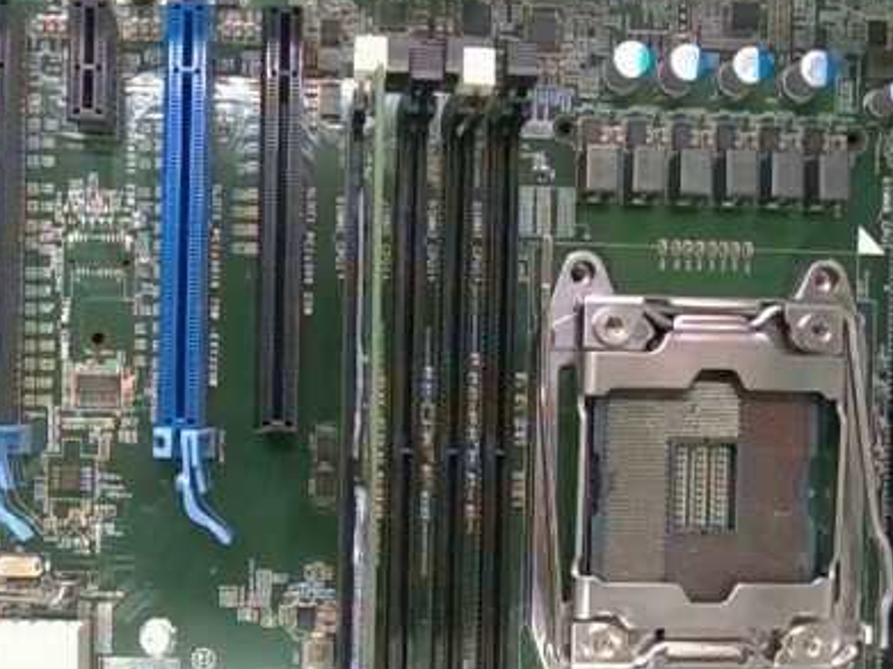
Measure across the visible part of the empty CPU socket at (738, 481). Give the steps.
Real size ≈ 7.7 cm
Endpoints: (537, 481), (871, 481)
Apparent size = 871 - 537 = 334 px
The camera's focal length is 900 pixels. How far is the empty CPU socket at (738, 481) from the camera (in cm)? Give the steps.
Distance from the camera = focal length * real size / apparent size = 900 * 7.7 / 334 = 20.7 cm
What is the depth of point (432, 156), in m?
0.199
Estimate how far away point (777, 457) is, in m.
0.201
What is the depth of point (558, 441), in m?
0.201
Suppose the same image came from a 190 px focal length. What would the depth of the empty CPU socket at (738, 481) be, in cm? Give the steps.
Distance from the camera = focal length * real size / apparent size = 190 * 7.7 / 334 = 4.4 cm
